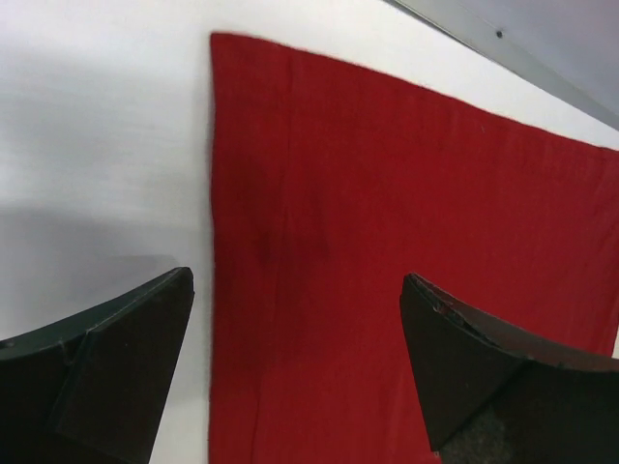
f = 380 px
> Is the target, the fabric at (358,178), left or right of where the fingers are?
right
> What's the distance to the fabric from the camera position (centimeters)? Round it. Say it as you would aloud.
twenty centimetres
